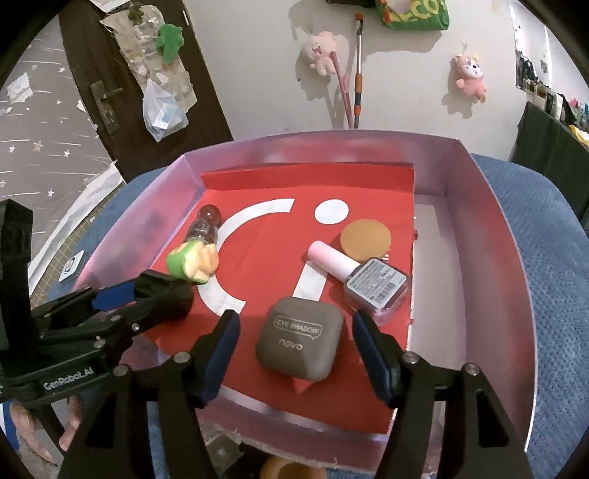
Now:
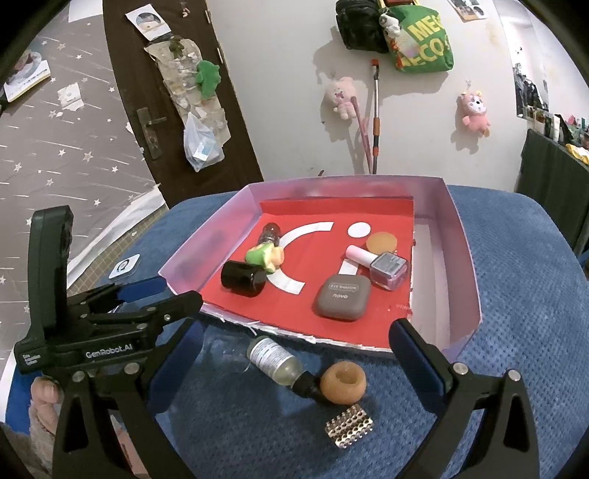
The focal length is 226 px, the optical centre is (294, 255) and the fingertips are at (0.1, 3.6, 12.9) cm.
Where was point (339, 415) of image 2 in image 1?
out of view
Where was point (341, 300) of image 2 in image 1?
[293, 352]
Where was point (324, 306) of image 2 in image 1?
[266, 359]
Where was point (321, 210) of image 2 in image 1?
[280, 181]
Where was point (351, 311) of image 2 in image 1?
[308, 373]
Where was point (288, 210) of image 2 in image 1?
[236, 184]
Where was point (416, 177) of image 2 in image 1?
[418, 135]
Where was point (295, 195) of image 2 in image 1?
[247, 162]
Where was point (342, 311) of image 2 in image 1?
[294, 370]
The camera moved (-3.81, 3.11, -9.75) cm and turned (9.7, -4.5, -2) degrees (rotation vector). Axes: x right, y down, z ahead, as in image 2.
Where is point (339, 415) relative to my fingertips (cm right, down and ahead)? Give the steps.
In image 1: out of view, so can't triangulate
Depth ≈ 13.1 cm
Right of the camera ≈ 3.2 cm
Down from the camera ≈ 11.5 cm
From the fingertips = (right, down, depth) - fingertips = (3.2, 11.5, 13.1) - (0.1, 3.6, 12.9) = (3.1, 7.9, 0.2) cm
Between the fingers? no
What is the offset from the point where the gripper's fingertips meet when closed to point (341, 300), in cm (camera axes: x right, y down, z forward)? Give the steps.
In image 1: (293, 352)
Lens distortion: small
With the camera's turn undone = (293, 352) rotated by (-9.7, 4.5, 2) degrees = (307, 402)
Disparity in y = 402 - 300 = 102 px
Pixels from centre = 402 - 255 = 147 px
Depth = (focal length × move down - pixels from centre × move ahead) / disparity = (226 × 3.11 - 147 × (-9.75)) / 102 = (702.86 - (-1433.25)) / 102 = 2136.11 / 102 = 20.9 cm
Right of the camera ≈ 4.5 cm
Down from the camera ≈ 4.3 cm
From the fingertips = (right, down, depth) - fingertips = (4.5, 4.3, 20.9) - (0.1, 3.6, 12.9) = (4.4, 0.7, 8.0) cm
Between the fingers? no
